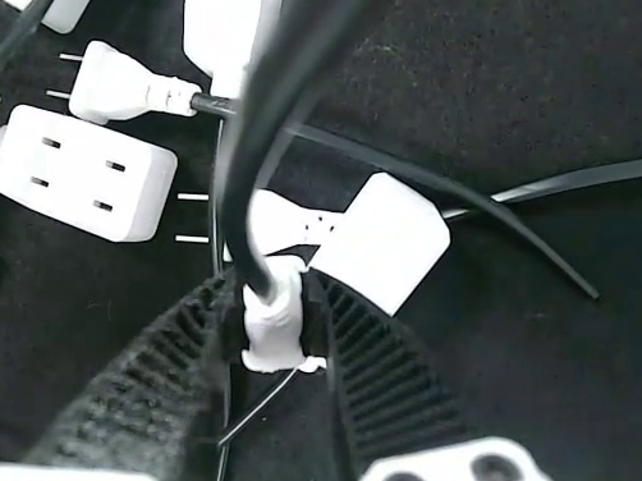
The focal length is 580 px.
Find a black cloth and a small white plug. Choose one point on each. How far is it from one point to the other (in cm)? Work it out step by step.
Black cloth: at (555, 42), depth ≈ 16.7 cm
Small white plug: at (114, 87), depth ≈ 17.0 cm
Difference in the image plane ≈ 12.8 cm
Depth difference = 17.0 - 16.7 = 0.3 cm
Distance = √(difference in the image plane² + depth difference²) = √(12.8² + 0.3²) = 12.8 cm
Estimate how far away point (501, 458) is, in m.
0.080
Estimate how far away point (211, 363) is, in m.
0.101
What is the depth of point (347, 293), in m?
0.122
